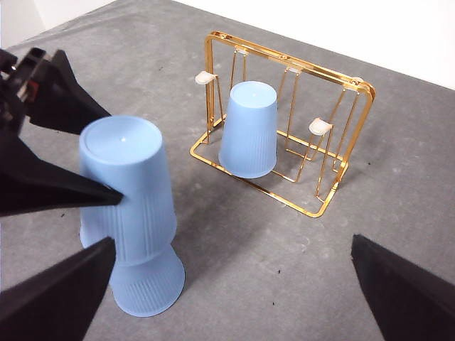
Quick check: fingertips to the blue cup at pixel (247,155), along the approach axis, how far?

About 28.6 cm

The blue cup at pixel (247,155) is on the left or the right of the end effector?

Right

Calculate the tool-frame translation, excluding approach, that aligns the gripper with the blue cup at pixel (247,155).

Right by 1.8 cm; down by 6.1 cm

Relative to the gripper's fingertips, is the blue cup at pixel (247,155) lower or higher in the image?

Higher

